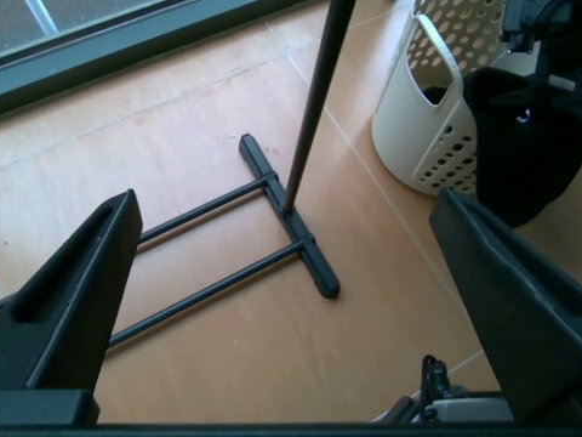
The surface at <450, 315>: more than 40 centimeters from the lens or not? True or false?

True.

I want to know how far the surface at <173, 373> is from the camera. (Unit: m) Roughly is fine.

0.72 meters.

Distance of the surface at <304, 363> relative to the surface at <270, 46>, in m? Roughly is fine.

0.77 meters.

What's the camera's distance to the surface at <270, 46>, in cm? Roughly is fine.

101 centimeters.

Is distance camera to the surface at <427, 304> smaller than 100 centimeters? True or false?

True.

